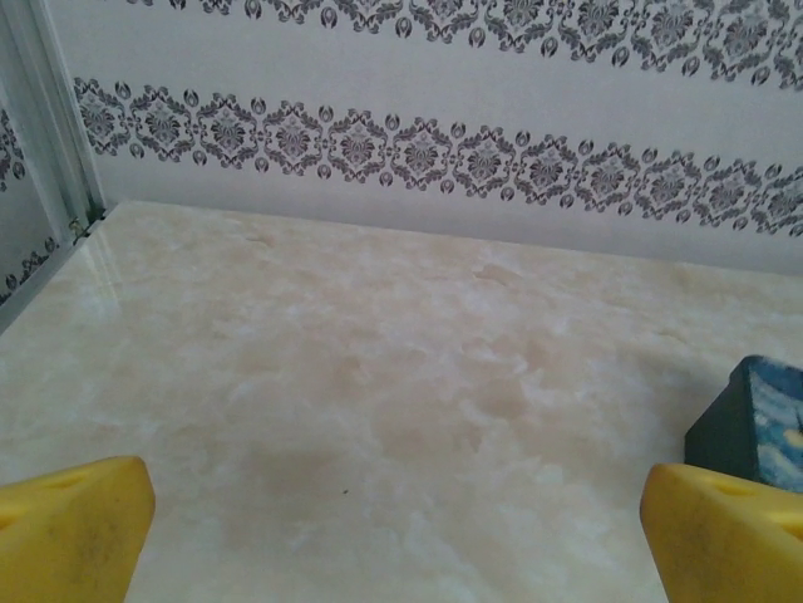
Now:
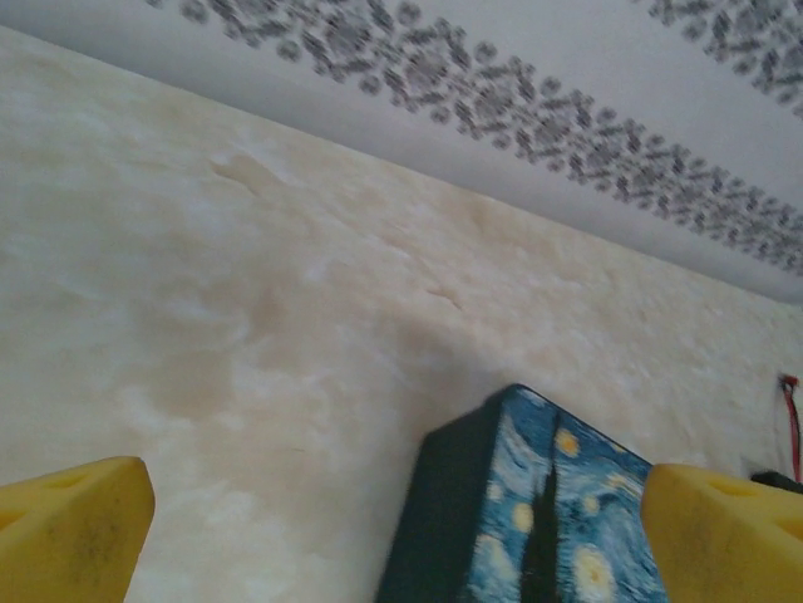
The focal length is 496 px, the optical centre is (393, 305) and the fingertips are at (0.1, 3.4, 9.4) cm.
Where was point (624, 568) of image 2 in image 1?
out of view
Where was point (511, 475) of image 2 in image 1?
[773, 411]
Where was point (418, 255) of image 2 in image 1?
[636, 310]
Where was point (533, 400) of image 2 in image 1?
[774, 364]
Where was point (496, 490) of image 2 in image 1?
[762, 419]
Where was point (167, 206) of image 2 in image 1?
[454, 299]
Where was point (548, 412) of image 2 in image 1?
[792, 372]
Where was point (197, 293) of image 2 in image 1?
[488, 346]
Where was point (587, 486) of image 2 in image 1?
out of view
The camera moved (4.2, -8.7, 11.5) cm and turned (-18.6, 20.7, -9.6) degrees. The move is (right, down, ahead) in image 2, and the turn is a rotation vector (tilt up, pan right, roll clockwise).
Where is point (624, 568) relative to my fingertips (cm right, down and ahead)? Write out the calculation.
Match in image 1: out of view, so can't triangulate
Depth ≈ 21.3 cm
Right of the camera ≈ 10.1 cm
Down from the camera ≈ 11.4 cm
From the fingertips = (right, down, depth) - fingertips = (10.1, 11.4, 21.3) - (0.1, 3.4, 9.4) = (10.0, 8.0, 11.9) cm
Would closing now pinch that exact spot? no
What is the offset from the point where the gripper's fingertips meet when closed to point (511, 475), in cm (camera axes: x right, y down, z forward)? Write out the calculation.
Match in image 1: (773, 411)
Lens distortion: small
With the camera's turn undone = (773, 411) rotated by (18.6, -20.7, 9.6) degrees = (531, 280)
Disparity in y = 280 - 475 = -195 px
Pixels from centre = 280 - 305 = -25 px
Depth = (focal length × move down - pixels from centre × move ahead) / disparity = (496 × (-8.7) - (-25) × 11.5) / (-195) = (-4315.2 - (-287.5)) / (-195) = -4027.7 / (-195) = 20.7 cm
Right of the camera = (x - centre x) × depth / focal length = (511 - 393) × 20.7 / 496 = 4.9 cm
Down from the camera = (y - centre y) × depth / focal length = (475 - 305) × 20.7 / 496 = 7.1 cm
From the fingertips = (right, down, depth) - fingertips = (4.9, 7.1, 20.7) - (0.1, 3.4, 9.4) = (4.8, 3.7, 11.3) cm
Would closing now pinch that exact spot? no
